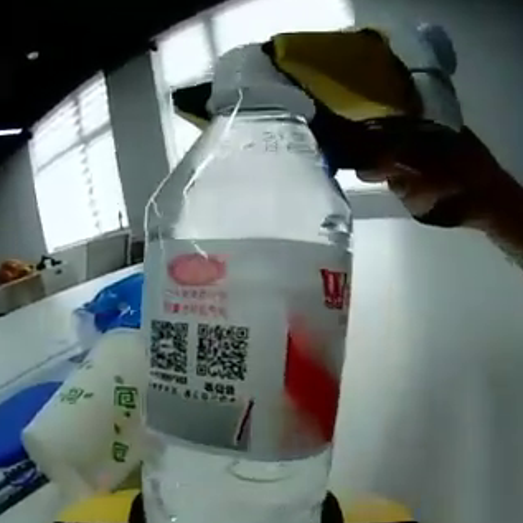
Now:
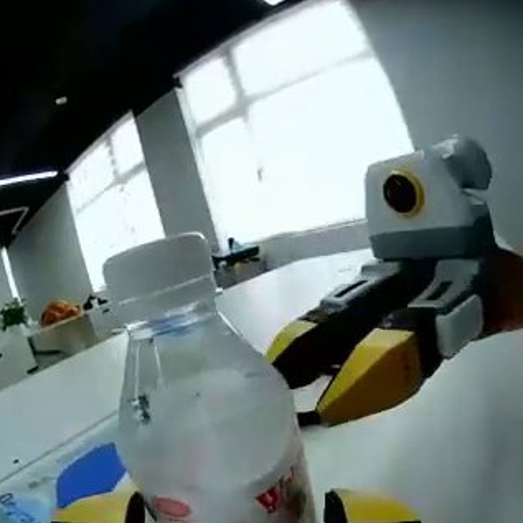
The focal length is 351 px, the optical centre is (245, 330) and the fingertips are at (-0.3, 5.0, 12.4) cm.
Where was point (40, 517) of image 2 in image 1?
out of view
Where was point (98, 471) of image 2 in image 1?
[23, 410]
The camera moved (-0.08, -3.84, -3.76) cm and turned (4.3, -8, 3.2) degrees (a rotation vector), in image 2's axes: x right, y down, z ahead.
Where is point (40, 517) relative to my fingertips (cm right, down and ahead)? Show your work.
Match in image 1: out of view, so can't triangulate
Depth by eye ~ 22.0 cm
Right of the camera ~ -16.7 cm
Down from the camera ~ 15.2 cm
From the fingertips = (right, down, depth) - fingertips = (-16.7, 15.2, 22.0) - (-0.3, 5.0, 12.4) = (-16.4, 10.2, 9.6) cm
Between the fingers? no
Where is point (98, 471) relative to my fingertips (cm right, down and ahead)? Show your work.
Match in image 1: (23, 410)
Lens distortion: too large to triangulate
Depth by eye ~ 27.6 cm
Right of the camera ~ -13.1 cm
Down from the camera ~ 12.5 cm
From the fingertips = (right, down, depth) - fingertips = (-13.1, 12.5, 27.6) - (-0.3, 5.0, 12.4) = (-12.8, 7.5, 15.2) cm
Between the fingers? no
